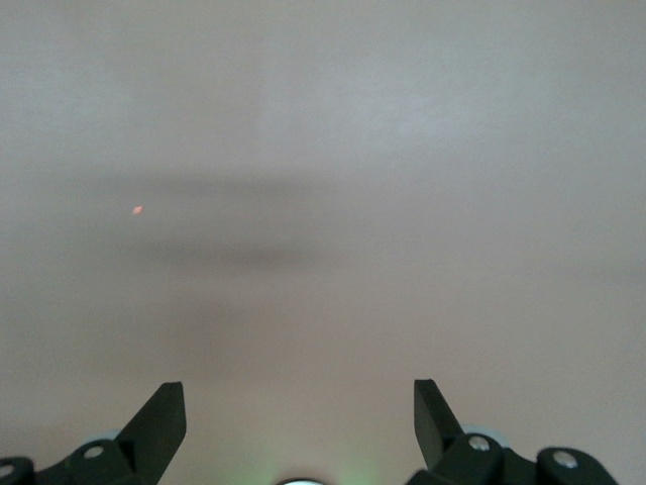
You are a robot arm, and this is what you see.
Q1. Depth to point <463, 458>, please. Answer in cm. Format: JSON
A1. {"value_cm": 9.9}

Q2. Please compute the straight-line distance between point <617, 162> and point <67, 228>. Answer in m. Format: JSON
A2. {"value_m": 0.810}

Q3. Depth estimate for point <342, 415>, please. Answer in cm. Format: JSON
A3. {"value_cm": 66.1}

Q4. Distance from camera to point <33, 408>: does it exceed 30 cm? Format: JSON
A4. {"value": true}

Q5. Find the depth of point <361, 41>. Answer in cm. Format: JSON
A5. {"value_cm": 51.2}

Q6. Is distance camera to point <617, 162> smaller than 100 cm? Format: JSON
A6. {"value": true}

